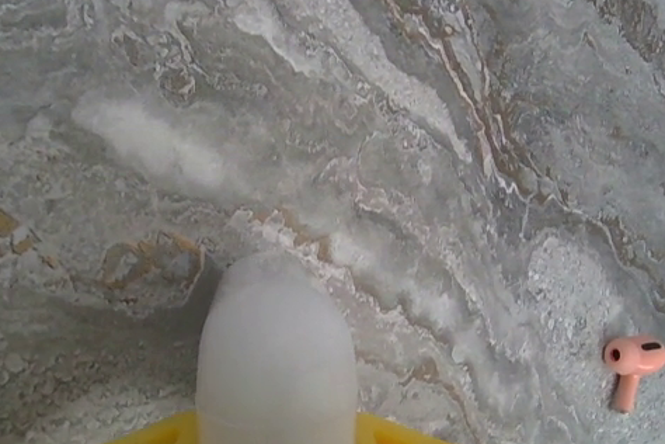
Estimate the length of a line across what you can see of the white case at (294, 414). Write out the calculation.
Actual size ≈ 2.0 cm
Edge pixels: (197, 414), (355, 414)
Size in the image = 355 − 197 = 158 px
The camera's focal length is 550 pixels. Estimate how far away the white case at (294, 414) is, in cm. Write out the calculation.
Distance from the camera = focal length × actual size / size in the image = 550 × 2.0 / 158 = 7.0 cm
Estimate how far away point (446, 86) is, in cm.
16.3
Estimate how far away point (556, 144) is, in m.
0.196
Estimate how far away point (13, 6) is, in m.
0.098
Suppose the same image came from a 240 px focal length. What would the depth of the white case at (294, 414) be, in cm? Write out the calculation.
Distance from the camera = focal length × actual size / size in the image = 240 × 2.0 / 158 = 3.0 cm
